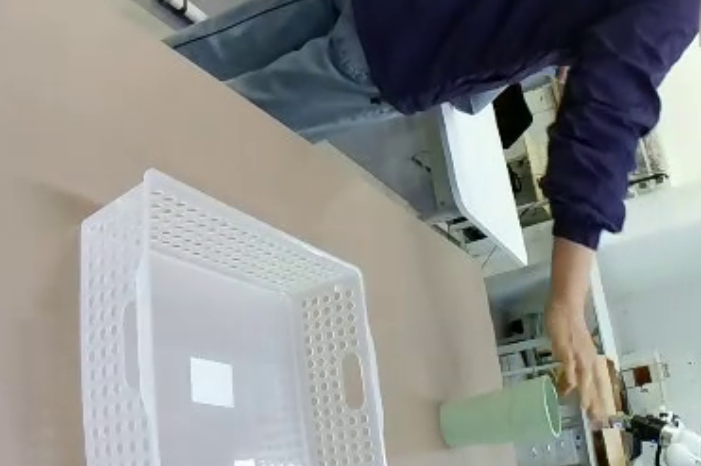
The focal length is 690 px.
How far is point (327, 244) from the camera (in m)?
0.76
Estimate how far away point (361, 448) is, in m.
0.61
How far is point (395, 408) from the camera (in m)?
0.82
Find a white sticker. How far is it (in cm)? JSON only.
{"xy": [210, 376], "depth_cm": 51.6}
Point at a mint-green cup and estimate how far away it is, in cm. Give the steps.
Pixel: (520, 414)
Opposite edges: (494, 392), (506, 441)
Apparent size = √((506 - 494)² + (441 - 392)²) = 50 px
Real size ≈ 7.0 cm
Depth = focal length · real size / apparent size = 690 · 7.0 / 50 = 96.6 cm
